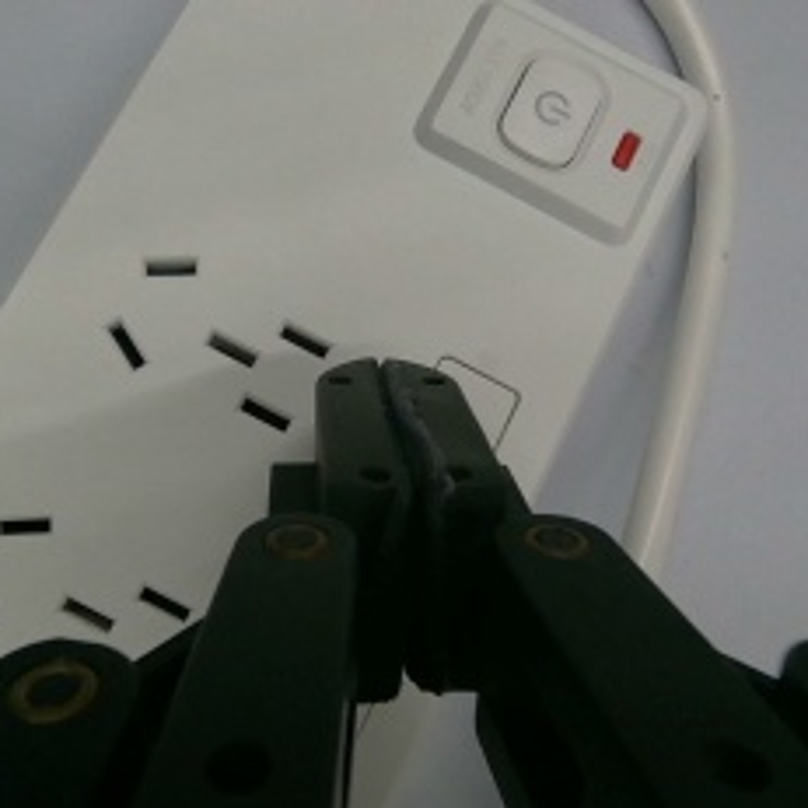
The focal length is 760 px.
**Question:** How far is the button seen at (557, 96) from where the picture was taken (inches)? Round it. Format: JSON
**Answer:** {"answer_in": 5}

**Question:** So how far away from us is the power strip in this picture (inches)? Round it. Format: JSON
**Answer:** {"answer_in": 5}

